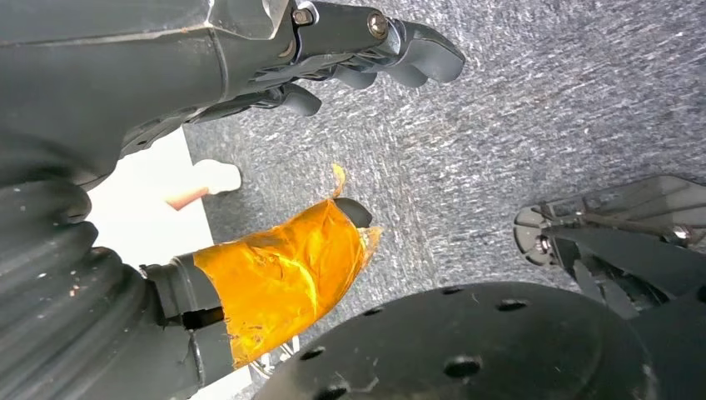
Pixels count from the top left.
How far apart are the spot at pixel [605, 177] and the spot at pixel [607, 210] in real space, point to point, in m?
Around 0.054 m.
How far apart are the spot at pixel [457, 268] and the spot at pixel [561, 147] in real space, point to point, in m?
Around 0.284 m.
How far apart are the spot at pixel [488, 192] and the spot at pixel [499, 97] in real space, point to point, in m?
Around 0.162 m.
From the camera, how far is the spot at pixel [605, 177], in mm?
Around 508 mm.
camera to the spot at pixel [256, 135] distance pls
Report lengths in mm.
Around 1023 mm.
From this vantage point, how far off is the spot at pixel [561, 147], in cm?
Around 54.3 cm.
